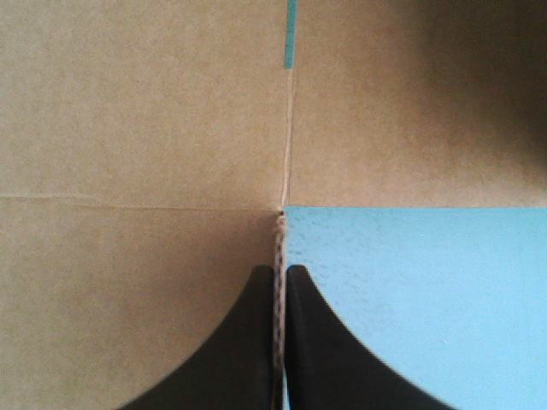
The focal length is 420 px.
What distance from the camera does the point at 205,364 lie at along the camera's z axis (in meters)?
0.073

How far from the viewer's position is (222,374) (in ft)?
0.226

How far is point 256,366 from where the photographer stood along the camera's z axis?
72mm

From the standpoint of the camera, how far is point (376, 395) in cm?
6.2

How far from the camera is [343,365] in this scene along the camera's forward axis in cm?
7.2

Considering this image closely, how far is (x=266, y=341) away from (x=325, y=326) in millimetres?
13

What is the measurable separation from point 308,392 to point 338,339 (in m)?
0.019

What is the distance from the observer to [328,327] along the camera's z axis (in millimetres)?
86

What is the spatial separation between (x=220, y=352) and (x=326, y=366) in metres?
0.019

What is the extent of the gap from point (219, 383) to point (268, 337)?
1.9 cm

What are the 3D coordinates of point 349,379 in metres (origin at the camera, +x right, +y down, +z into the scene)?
(0.012, 0.031, 0.067)

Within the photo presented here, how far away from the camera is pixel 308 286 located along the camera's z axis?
10.4 cm

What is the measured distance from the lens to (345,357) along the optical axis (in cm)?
7.5

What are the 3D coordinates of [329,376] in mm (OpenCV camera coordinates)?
(9, 31, 68)

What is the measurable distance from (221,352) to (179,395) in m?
0.015

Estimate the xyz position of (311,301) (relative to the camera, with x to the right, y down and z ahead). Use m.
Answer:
(0.009, 0.026, 0.096)

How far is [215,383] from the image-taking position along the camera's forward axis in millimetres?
66
